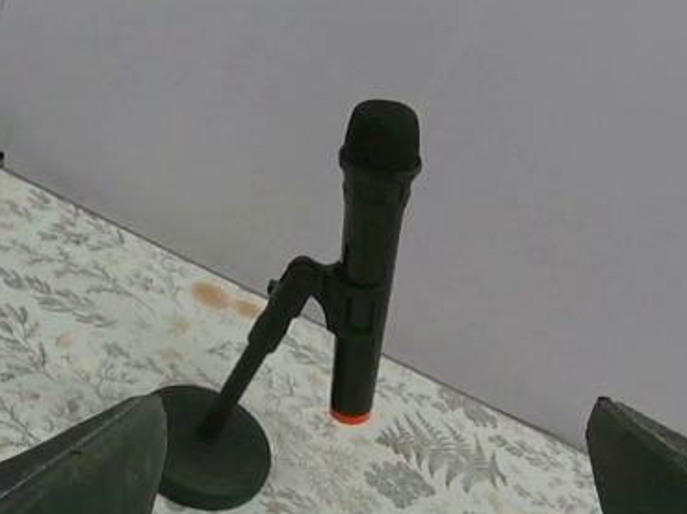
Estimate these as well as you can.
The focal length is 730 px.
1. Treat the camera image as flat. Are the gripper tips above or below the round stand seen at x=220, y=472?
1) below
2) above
2)
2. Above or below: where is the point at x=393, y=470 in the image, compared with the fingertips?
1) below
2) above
1)
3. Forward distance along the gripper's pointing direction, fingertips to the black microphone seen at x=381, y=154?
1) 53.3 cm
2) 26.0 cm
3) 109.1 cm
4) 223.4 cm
2)
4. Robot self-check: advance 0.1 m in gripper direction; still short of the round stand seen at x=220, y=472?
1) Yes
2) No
1)
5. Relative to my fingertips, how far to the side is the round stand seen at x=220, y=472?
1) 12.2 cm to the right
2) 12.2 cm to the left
2)
